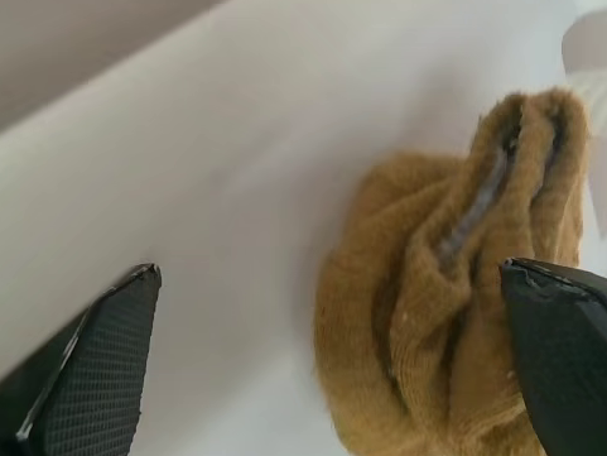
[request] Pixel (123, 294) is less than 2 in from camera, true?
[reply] No.
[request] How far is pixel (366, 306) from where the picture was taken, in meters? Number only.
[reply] 0.117
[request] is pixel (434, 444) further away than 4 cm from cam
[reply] Yes.
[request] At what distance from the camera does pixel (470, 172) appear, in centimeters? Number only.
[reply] 11.9
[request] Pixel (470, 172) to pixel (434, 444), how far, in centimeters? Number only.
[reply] 6.2
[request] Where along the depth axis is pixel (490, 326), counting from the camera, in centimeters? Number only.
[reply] 10.1
